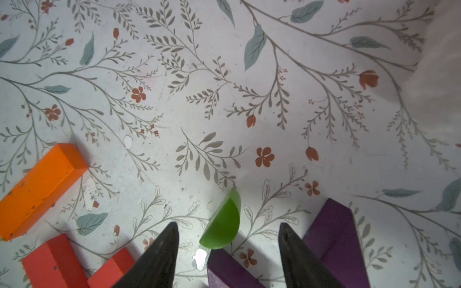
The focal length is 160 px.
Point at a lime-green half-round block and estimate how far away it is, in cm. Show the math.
Pixel: (223, 224)
Edge pixels: (213, 214), (239, 227)
Apparent size = √((239 − 213)² + (227 − 214)²) = 29 px
Real size ≈ 2.0 cm
Distance from the camera = focal length × real size / apparent size = 160 × 2.0 / 29 = 11.0 cm
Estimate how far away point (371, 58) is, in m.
0.137
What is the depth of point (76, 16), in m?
0.167
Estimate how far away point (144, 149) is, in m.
0.149
